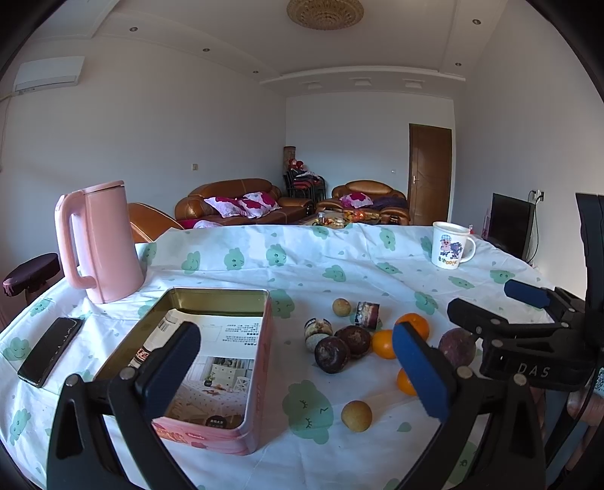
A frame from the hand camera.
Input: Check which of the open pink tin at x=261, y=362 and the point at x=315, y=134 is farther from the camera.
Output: The point at x=315, y=134
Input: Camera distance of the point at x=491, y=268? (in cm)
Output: Around 39 cm
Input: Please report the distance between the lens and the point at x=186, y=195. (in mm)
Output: Around 2658 mm
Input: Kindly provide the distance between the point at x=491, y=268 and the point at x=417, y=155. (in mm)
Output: Around 4251 mm
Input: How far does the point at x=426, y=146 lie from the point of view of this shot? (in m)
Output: Around 3.52 m
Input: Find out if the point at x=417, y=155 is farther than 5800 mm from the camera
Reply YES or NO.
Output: NO
